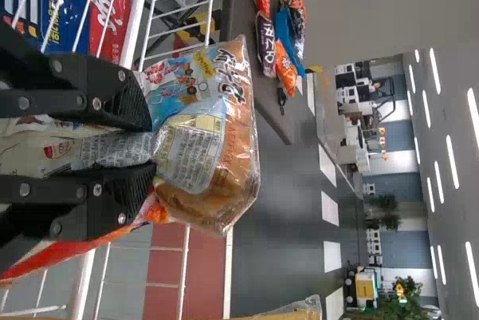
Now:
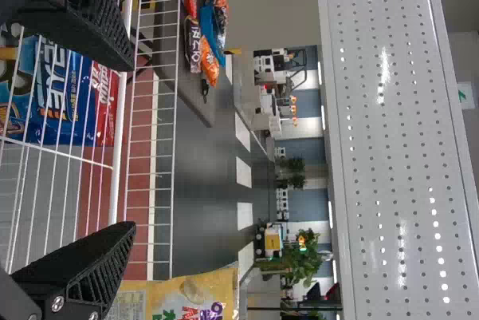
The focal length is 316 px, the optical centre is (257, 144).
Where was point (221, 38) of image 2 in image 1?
[299, 45]
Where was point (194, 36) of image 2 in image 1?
[267, 34]
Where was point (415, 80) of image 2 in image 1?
out of view
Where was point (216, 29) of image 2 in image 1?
[292, 34]
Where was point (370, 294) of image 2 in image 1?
out of view
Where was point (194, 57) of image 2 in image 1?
[267, 57]
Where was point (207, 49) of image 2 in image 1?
[283, 54]
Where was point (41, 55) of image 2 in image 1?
out of view
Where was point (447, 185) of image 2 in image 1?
out of view
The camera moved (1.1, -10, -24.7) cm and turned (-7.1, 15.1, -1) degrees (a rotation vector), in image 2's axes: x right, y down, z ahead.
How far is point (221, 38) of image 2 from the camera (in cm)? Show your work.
Match in image 1: (299, 45)
Lens distortion: small
Corrected for the turn = (299, 45) rotated by (7.1, -15.1, 1) degrees = (217, 0)
Shift in y = 0 - 38 = -38 px
Pixels from centre = 0 - 144 = -144 px
Depth = (focal length * move down - pixels from centre * move ahead) / shift = (316 * (-10) - (-144) * (-24.7)) / (-38) = (-3160 - 3556.8) / (-38) = -6716.8 / (-38) = 176.8 cm
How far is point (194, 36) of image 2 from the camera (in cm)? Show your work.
Match in image 1: (267, 34)
Lens distortion: small
Corrected for the turn = (267, 34) rotated by (7.1, -15.1, 1) degrees = (183, -17)
Shift in y = -17 - 36 = -53 px
Pixels from centre = -17 - 144 = -161 px
Depth = (focal length * move down - pixels from centre * move ahead) / shift = (316 * (-10) - (-161) * (-24.7)) / (-53) = (-3160 - 3976.7) / (-53) = -7136.7 / (-53) = 134.7 cm
